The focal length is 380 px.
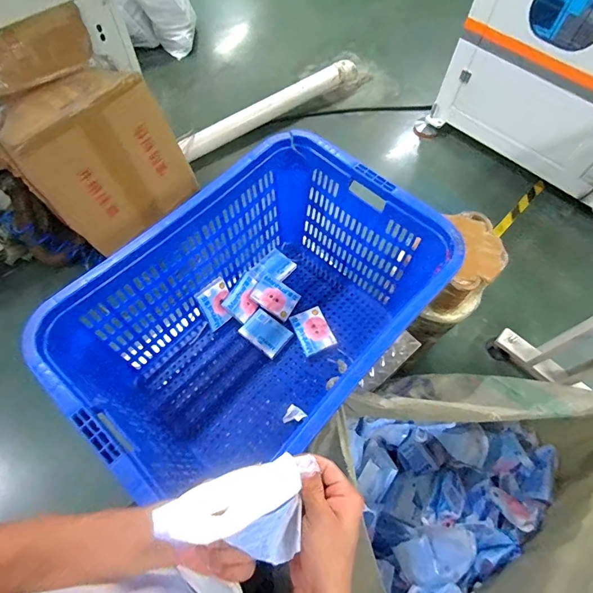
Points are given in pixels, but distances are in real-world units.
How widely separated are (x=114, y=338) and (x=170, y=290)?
6.48 inches

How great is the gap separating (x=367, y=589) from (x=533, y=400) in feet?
1.539

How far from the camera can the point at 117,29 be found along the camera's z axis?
1734mm

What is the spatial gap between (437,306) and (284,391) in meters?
0.537

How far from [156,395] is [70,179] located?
110.9 cm

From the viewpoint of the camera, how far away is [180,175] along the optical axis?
1.916m

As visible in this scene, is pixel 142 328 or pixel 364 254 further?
pixel 364 254

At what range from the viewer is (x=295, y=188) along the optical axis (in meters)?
1.047

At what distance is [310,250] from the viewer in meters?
1.210

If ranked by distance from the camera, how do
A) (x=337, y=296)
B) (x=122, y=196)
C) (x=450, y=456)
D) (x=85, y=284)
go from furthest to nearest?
(x=122, y=196) > (x=337, y=296) > (x=450, y=456) > (x=85, y=284)

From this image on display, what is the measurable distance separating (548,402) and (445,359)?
52.03 inches

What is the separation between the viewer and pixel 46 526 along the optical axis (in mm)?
392

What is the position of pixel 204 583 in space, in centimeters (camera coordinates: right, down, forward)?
(-11.4, 35.5, 47.3)

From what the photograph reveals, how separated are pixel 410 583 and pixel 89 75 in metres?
2.125

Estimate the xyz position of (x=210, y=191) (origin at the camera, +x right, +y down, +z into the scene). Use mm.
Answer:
(-189, -231, 835)

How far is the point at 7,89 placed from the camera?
5.142 feet

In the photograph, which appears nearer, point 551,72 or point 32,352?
point 32,352

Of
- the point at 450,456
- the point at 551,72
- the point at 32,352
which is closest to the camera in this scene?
the point at 32,352

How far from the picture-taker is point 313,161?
954mm

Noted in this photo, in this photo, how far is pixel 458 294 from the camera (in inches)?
44.29

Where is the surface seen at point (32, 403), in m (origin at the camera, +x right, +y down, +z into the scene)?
(-1.298, 0.527, 1.877)

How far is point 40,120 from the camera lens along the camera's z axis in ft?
5.184

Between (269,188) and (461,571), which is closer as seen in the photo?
(461,571)
